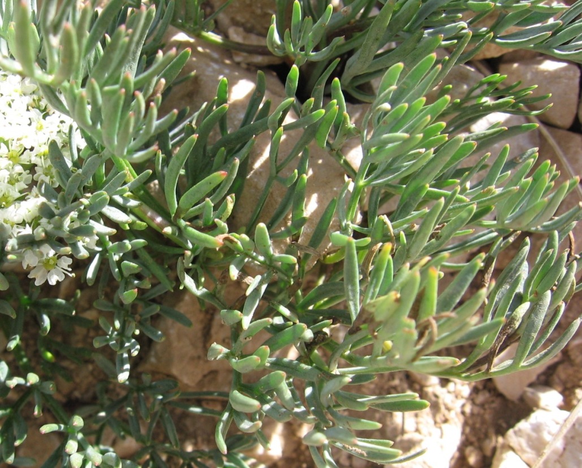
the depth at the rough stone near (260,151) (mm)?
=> approx. 263 mm
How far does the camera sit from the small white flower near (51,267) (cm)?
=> approx. 22.9 cm
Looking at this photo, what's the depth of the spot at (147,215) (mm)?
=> approx. 232 mm
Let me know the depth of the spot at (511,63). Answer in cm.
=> approx. 31.6 cm
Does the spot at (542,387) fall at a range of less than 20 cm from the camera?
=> nope
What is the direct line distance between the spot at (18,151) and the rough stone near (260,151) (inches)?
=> approx. 2.9 in
